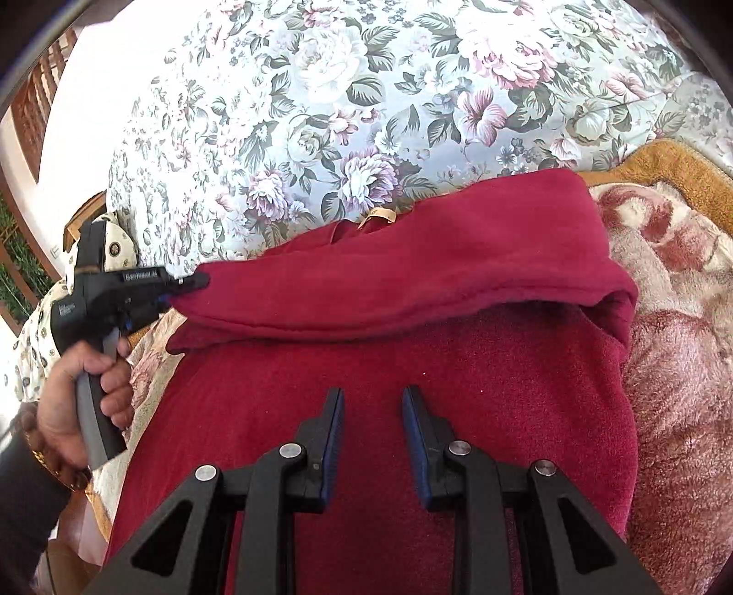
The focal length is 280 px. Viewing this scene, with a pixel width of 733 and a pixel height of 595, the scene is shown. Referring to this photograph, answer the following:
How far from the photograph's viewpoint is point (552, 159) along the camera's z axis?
215 millimetres

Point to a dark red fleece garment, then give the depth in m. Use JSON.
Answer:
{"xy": [412, 365], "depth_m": 0.131}

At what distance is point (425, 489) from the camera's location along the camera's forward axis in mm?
68

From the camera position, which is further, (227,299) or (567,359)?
(227,299)

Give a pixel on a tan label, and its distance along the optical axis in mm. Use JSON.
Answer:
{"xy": [378, 213], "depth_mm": 286}

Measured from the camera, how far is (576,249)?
106mm

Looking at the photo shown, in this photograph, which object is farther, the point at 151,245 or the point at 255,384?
the point at 151,245

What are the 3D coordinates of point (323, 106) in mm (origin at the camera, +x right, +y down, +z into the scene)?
(-57, -275, 276)

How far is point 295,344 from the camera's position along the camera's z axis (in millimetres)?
178

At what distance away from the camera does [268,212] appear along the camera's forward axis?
14.49 inches

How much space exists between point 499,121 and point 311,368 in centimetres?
29.6

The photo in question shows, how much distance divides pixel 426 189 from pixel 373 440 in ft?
0.908

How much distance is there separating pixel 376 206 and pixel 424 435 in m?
0.295

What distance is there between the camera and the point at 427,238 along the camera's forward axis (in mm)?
174

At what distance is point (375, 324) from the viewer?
14.8 cm

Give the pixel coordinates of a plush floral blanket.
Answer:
(677,348)

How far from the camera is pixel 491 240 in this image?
0.455 ft

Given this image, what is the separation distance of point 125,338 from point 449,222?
0.276 meters

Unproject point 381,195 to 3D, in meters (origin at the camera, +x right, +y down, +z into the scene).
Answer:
(0.015, -0.152, 0.309)
